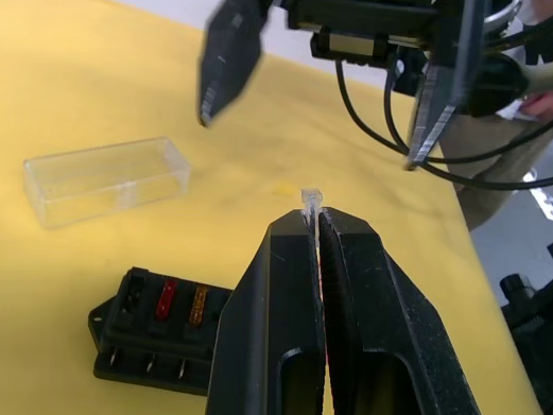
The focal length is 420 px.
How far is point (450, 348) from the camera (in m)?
0.061
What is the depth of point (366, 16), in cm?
16.4
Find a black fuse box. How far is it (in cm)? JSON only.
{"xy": [155, 331], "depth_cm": 18.5}
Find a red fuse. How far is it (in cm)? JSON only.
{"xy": [171, 286], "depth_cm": 20.2}
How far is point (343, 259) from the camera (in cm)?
7.2
